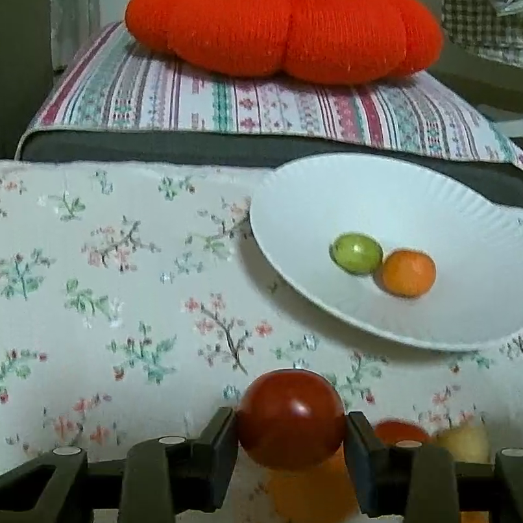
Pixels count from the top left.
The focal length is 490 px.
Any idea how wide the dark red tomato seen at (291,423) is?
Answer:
3.4 centimeters.
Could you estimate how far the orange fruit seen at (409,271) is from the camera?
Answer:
31.6 centimeters.
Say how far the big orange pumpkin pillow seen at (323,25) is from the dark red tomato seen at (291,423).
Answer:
39.7 centimeters.
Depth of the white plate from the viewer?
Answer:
32.3 centimeters.
